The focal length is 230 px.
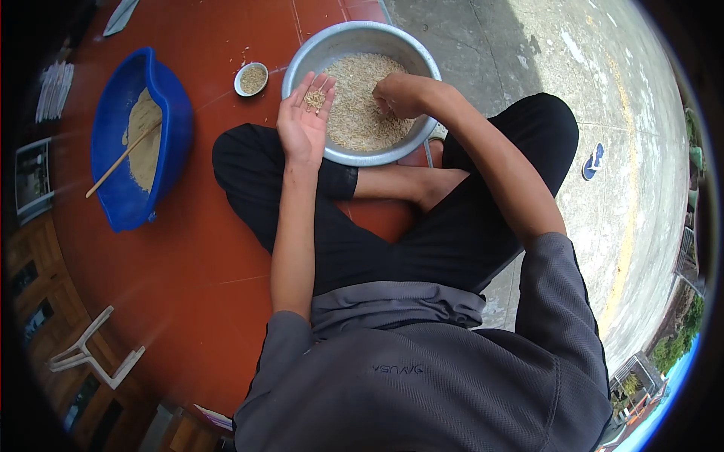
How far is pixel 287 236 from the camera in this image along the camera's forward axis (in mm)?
361

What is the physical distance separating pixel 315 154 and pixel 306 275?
0.665 feet

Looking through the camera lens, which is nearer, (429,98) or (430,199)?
(429,98)

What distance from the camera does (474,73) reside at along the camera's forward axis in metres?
0.623

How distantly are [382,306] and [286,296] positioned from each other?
16.3cm

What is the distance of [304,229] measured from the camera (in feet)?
1.219

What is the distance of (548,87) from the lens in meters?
0.596

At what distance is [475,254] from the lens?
374 mm

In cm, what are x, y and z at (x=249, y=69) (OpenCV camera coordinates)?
(-25.5, -37.7, 39.7)

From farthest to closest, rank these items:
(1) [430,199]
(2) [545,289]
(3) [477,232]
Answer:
(1) [430,199] → (3) [477,232] → (2) [545,289]

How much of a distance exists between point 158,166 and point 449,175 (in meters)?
0.602

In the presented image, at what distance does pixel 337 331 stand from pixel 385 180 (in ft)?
0.986

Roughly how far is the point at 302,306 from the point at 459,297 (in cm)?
27.7

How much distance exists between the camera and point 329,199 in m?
0.471

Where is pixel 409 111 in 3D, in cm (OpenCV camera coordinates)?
(7.3, -17.6, 30.0)

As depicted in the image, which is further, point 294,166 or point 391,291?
point 391,291

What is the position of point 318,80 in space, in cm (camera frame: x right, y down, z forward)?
(-7.0, -26.0, 33.4)

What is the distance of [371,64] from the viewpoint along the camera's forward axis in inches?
15.54

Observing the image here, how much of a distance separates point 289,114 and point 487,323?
1.232 metres

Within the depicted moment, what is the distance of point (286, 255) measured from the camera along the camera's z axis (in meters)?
0.363

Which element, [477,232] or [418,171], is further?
[418,171]

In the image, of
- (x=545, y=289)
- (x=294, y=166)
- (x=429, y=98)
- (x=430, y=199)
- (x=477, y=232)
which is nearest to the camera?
(x=545, y=289)

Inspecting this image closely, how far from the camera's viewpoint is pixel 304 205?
0.360 metres
